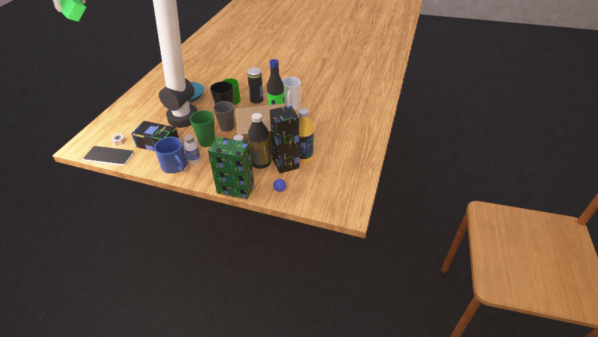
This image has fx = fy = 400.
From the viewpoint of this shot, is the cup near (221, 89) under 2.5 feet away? No.
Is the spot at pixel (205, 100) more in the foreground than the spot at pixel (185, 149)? No.
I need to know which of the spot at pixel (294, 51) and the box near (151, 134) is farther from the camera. The spot at pixel (294, 51).
